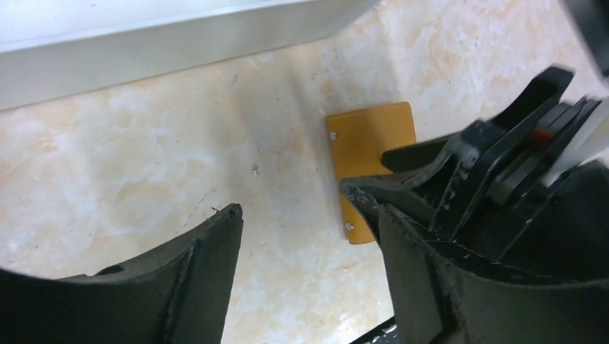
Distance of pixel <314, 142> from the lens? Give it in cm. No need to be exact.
The camera is 24 cm from pixel <314, 142>.
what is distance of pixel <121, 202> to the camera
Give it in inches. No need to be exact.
The depth is 8 in.
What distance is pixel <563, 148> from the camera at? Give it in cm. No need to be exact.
11 cm, roughly.
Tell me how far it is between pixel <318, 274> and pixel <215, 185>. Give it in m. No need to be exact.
I get 0.11 m.
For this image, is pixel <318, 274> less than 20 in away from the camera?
Yep.
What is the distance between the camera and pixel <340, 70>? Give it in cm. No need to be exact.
Around 25 cm.
